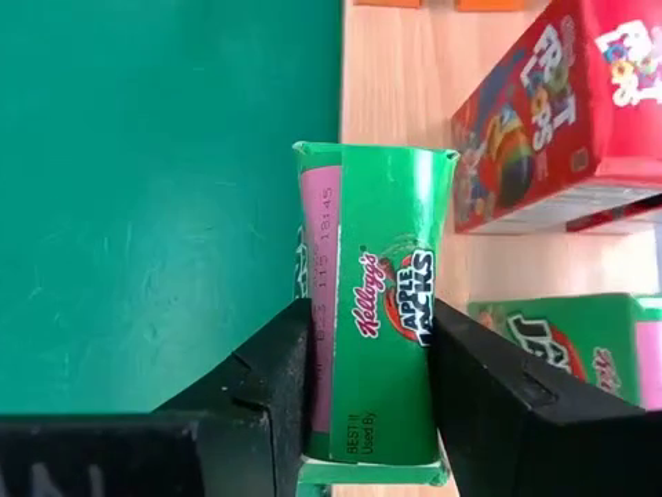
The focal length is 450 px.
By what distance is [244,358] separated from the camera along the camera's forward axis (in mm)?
73

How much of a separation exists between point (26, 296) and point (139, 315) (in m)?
0.068

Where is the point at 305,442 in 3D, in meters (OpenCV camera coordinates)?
(-0.005, 0.038, 0.089)

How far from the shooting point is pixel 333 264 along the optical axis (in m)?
0.093

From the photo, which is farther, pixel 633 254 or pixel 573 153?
pixel 633 254

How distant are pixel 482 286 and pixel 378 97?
0.413 ft

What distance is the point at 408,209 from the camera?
0.310 ft

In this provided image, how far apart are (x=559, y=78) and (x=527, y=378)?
0.139m

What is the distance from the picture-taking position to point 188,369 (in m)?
0.272

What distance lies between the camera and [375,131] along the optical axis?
0.866ft

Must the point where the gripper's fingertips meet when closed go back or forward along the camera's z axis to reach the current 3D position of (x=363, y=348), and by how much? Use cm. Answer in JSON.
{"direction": "back", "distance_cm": 2.0}

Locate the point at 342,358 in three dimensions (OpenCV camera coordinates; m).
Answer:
(0.002, 0.022, 0.089)

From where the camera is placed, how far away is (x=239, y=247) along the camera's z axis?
0.287 m

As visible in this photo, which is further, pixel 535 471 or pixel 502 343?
pixel 502 343

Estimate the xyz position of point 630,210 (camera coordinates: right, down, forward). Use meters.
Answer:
(0.147, -0.019, 0.218)

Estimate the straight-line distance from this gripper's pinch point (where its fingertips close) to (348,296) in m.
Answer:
0.021

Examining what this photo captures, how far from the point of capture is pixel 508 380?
67 millimetres

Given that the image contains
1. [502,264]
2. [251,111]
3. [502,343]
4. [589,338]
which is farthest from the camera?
[251,111]

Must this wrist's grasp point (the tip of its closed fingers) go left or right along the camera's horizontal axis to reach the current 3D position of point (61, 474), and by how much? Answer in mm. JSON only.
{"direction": "left", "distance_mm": 33}

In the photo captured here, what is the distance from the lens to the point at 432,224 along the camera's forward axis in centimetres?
9.5

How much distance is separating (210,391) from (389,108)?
0.770 ft

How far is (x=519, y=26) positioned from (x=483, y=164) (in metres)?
0.126

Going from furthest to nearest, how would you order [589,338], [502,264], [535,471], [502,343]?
[502,264], [589,338], [502,343], [535,471]

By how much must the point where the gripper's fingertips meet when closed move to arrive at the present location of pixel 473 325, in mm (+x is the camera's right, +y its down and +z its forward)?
(18, -3, -19)

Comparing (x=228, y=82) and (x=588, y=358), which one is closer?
(x=588, y=358)

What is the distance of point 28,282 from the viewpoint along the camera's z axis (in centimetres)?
27.1

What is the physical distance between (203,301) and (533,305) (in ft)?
0.615
